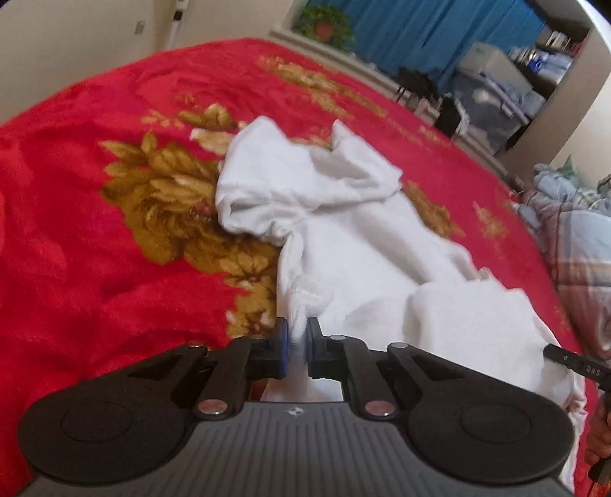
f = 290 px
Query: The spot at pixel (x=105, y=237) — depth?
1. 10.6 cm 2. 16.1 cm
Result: 2.
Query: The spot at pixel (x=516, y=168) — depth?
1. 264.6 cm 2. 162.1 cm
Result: 2.
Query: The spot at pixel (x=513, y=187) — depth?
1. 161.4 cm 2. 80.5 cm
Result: 1.
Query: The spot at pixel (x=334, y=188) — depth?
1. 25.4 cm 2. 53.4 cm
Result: 1.
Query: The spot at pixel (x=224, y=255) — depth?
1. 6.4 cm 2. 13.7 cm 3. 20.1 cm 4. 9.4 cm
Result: 3.
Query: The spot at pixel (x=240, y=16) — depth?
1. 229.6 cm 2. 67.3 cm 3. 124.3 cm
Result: 3.
